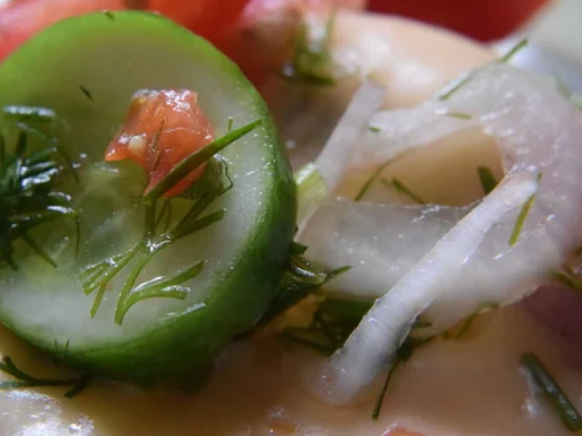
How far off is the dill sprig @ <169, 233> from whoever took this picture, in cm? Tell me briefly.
Around 10.5cm.
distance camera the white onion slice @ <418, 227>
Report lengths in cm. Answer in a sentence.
It's roughly 11.6cm from the lens.
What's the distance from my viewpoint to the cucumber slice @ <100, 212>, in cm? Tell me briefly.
Around 10.9cm.
